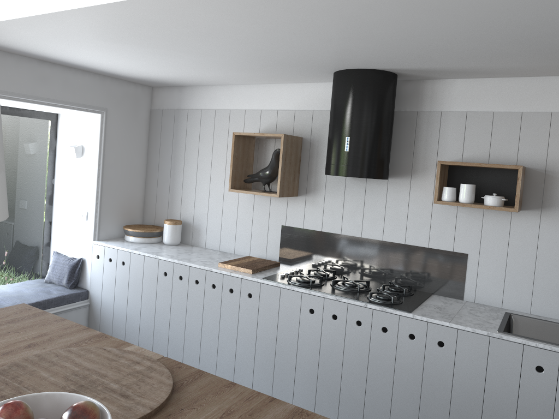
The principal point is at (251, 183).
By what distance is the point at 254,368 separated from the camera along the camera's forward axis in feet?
10.6

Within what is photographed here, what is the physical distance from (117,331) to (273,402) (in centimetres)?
268

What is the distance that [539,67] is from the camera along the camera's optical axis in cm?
261

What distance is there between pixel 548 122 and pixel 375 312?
1.49 meters

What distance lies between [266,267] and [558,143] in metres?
1.99

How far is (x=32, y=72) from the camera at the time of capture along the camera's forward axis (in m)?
3.50

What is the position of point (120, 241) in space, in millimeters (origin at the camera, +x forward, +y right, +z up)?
(4161, -1126, -503)

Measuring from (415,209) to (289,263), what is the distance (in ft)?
3.43

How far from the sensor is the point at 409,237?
3233 millimetres

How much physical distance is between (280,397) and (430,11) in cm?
245

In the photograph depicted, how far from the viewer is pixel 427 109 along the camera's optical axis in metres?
3.18

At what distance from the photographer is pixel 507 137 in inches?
115

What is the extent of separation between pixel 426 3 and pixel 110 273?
3.18m

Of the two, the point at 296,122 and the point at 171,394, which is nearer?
the point at 171,394

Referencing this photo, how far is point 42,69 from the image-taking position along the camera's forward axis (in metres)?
3.57

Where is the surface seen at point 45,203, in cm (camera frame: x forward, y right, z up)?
(435, -186, -18)

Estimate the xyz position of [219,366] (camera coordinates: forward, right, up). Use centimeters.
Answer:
(337, -22, -128)

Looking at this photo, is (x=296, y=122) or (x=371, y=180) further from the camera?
(x=296, y=122)

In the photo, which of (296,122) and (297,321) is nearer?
(297,321)

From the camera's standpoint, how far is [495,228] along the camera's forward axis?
9.69 feet

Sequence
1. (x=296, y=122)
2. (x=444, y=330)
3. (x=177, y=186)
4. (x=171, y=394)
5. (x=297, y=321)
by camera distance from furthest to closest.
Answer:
(x=177, y=186)
(x=296, y=122)
(x=297, y=321)
(x=444, y=330)
(x=171, y=394)

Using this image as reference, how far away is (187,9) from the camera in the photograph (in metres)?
2.05

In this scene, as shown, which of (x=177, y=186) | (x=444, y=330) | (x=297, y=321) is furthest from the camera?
(x=177, y=186)
